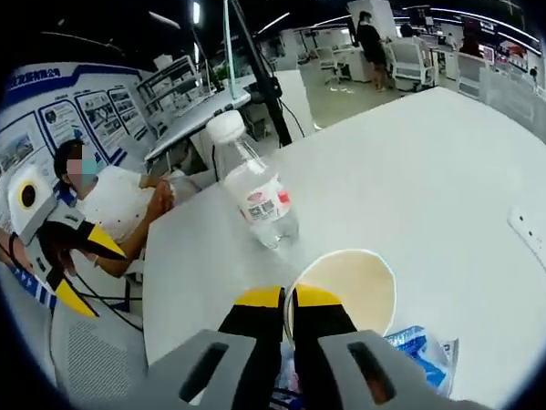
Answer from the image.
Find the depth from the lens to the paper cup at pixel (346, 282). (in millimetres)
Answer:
107 mm.
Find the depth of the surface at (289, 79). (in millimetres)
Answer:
1546 mm.
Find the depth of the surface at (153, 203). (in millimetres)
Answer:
668 mm.
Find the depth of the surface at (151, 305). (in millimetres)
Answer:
244 mm.
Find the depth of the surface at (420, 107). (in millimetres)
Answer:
397 mm.
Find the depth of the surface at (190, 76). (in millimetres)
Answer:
3653 mm.
